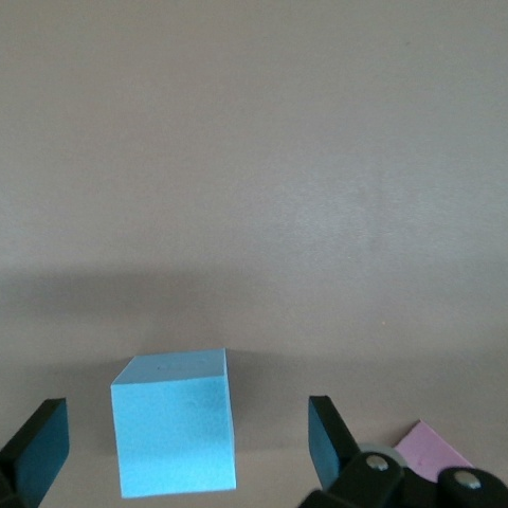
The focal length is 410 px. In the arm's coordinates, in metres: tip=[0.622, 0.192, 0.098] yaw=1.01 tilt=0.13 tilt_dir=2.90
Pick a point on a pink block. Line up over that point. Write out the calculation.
Pink block: pixel (428, 454)
Going straight down, the gripper lands at: (198, 370)
Error right in the image: about 0.133 m
Error up in the image: about -0.060 m
Image right, in the arm's axes = (cos(yaw), sin(yaw)) = (cos(1.01), sin(1.01)) = (0.532, 0.847)
Image up, in the arm's axes = (-sin(yaw), cos(yaw)) = (-0.847, 0.532)
Move = error right * image right + error up * image up = 0.133 * (0.532, 0.847) + (-0.060) * (-0.847, 0.532) = (0.122, 0.081) m
Target = tip + move = (0.622, 0.192) + (0.122, 0.081) = (0.744, 0.273) m
Distance to move = sqrt(0.122^2 + 0.081^2) = 0.146 m
Lined up already (within 0.02 m)? 0.146 >= 0.02, so no
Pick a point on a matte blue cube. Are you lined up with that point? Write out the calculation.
Matte blue cube: pixel (174, 428)
Going straight down, the gripper lands at: (198, 370)
Error right in the image: about -0.012 m
Error up in the image: about -0.026 m
Image right, in the arm's axes = (cos(yaw), sin(yaw)) = (cos(1.01), sin(1.01)) = (0.532, 0.847)
Image up, in the arm's axes = (-sin(yaw), cos(yaw)) = (-0.847, 0.532)
Move = error right * image right + error up * image up = -0.012 * (0.532, 0.847) + (-0.026) * (-0.847, 0.532) = (0.016, -0.024) m
Target = tip + move = (0.622, 0.192) + (0.016, -0.024) = (0.638, 0.168) m
Distance to move = sqrt(0.016^2 + (-0.024)^2) = 0.029 m
Lined up (within 0.02 m)? 0.029 >= 0.02, so no
